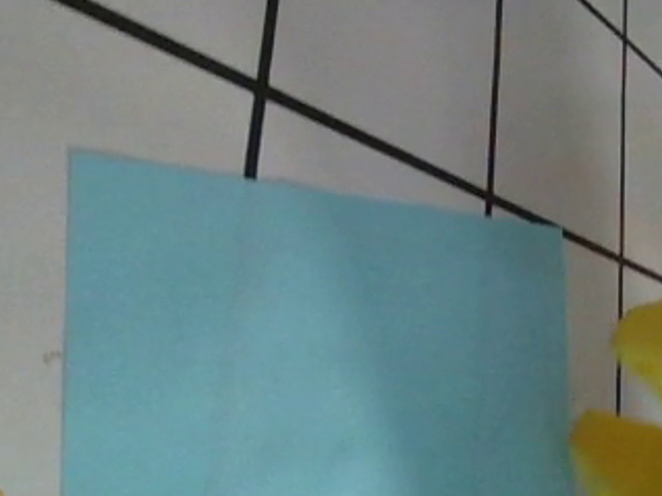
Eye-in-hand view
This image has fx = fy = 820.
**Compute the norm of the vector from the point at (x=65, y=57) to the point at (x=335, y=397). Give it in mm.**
103 millimetres

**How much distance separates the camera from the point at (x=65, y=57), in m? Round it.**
0.16 metres

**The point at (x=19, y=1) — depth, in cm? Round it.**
15 centimetres

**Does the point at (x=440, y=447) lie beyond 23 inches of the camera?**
No

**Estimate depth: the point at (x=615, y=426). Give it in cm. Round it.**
27 centimetres

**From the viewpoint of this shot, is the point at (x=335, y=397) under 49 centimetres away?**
Yes

